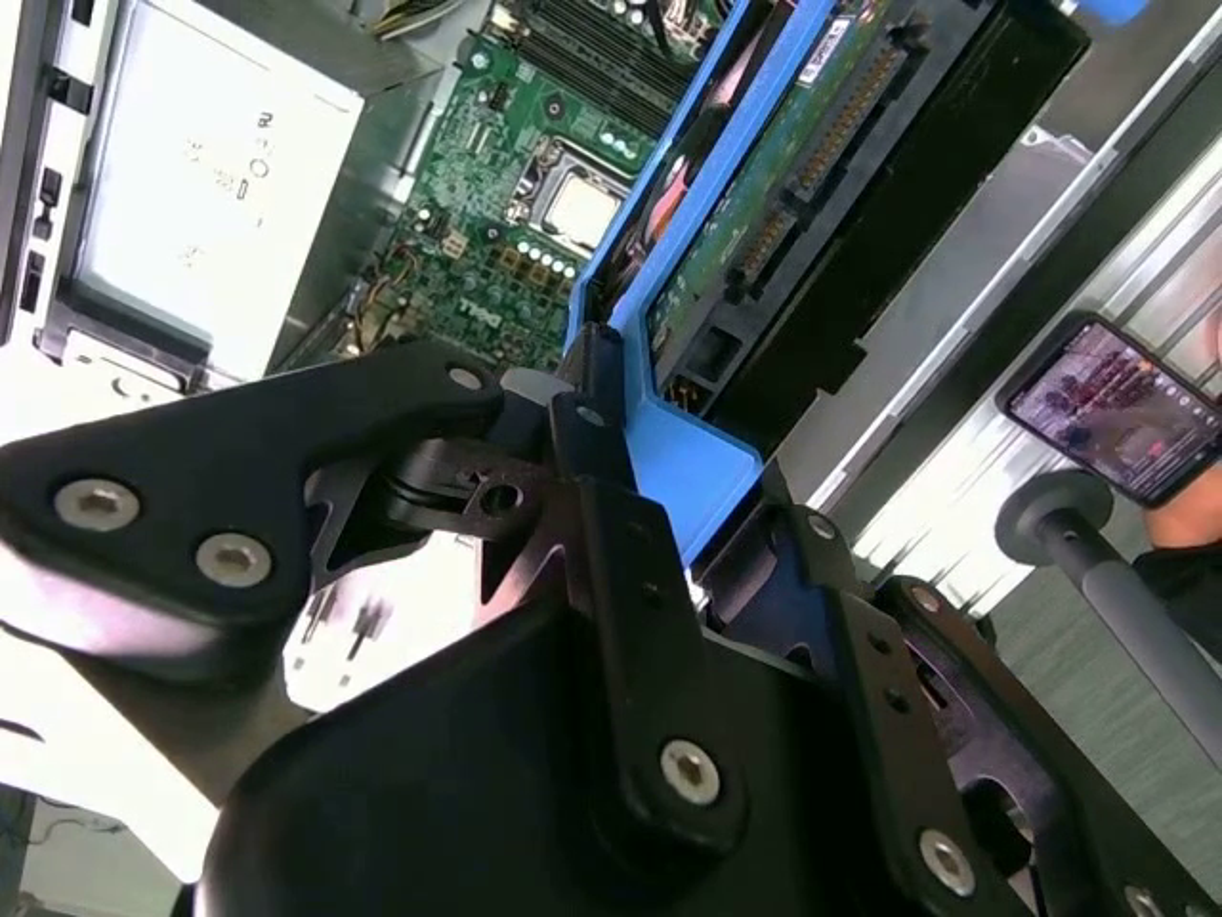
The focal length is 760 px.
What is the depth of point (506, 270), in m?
0.43
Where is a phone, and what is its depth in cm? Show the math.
Location: (1096, 396)
Endpoints: (1081, 465), (1155, 358)
Size in pixels = √((1155 − 1081)² + (465 − 358)²) = 130 px
Real size ≈ 8.0 cm
Depth = focal length × real size / size in pixels = 760 × 8.0 / 130 = 46.8 cm
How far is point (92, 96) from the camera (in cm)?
25.2
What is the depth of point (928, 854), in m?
0.07
